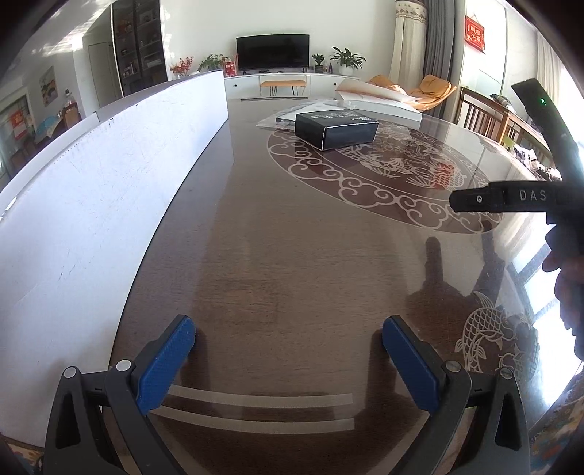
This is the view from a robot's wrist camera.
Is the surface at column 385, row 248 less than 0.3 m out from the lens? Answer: Yes
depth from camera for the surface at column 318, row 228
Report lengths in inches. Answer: 6.4 in
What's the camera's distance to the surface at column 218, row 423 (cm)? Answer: 8.1 cm
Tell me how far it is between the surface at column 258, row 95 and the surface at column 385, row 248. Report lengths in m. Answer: 2.835 m
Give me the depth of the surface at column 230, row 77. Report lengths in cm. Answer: 202.2 cm
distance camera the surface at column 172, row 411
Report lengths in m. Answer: 0.082 m
